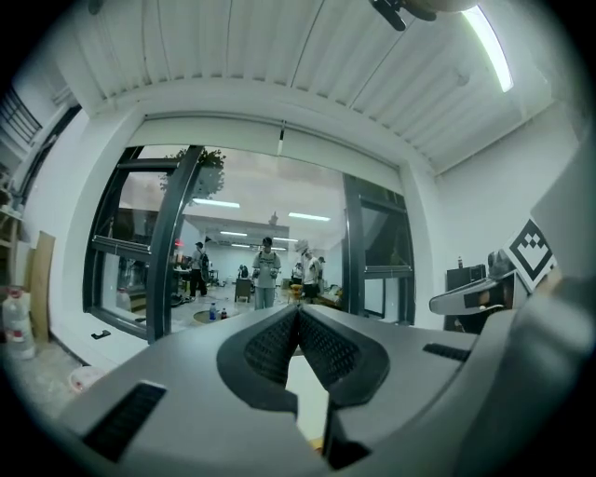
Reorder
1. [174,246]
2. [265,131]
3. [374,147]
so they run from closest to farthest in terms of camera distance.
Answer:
1. [174,246]
2. [265,131]
3. [374,147]

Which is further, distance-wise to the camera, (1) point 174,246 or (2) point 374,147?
(2) point 374,147

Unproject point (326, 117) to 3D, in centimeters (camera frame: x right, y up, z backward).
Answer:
(34.0, 139.5, -134.6)

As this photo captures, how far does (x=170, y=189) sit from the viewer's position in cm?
97.2

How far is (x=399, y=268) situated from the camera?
1.54 m

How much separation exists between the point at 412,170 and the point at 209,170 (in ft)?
9.13

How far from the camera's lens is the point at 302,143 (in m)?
1.42

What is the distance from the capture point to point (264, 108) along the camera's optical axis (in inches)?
48.76

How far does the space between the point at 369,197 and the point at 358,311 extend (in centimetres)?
130.4

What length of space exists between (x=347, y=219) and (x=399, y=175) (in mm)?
1403

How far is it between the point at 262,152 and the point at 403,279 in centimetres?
238.3

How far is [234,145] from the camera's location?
3.886 ft

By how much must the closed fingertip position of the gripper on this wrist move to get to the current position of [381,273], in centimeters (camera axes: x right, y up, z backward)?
(94.5, -36.5, -132.7)

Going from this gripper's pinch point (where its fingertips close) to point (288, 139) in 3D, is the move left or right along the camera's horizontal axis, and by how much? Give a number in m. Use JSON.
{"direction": "left", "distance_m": 0.110}

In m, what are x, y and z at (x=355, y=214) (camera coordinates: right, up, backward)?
(0.640, 0.244, -1.483)

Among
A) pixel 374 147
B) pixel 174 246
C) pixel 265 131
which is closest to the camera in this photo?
pixel 174 246

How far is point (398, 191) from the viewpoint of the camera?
175.1 centimetres

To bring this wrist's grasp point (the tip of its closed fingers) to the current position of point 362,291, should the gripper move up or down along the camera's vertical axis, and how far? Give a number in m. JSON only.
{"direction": "down", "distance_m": 0.481}

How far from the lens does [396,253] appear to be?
62.55 inches

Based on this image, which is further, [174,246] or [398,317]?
[398,317]

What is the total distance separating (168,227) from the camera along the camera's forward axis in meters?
0.96

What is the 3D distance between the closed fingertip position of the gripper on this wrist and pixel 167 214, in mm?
1413

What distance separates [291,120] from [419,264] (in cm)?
243.7

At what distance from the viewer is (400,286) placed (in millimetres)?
1693

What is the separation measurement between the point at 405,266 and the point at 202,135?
2.87 meters

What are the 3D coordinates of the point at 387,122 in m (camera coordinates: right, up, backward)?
(1.313, 1.661, -1.499)

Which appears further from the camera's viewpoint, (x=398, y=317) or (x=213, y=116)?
(x=398, y=317)
